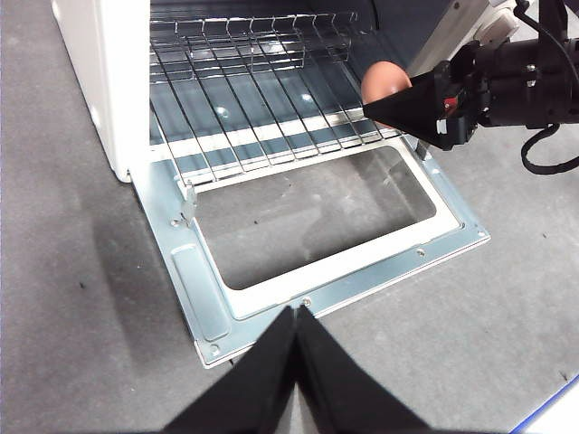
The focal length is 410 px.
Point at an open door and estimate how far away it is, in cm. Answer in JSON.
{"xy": [317, 288], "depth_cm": 34.6}
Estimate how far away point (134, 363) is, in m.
0.293
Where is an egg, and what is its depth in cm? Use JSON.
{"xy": [385, 81], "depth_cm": 37.3}
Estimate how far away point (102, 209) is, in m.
0.340
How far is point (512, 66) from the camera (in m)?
0.308
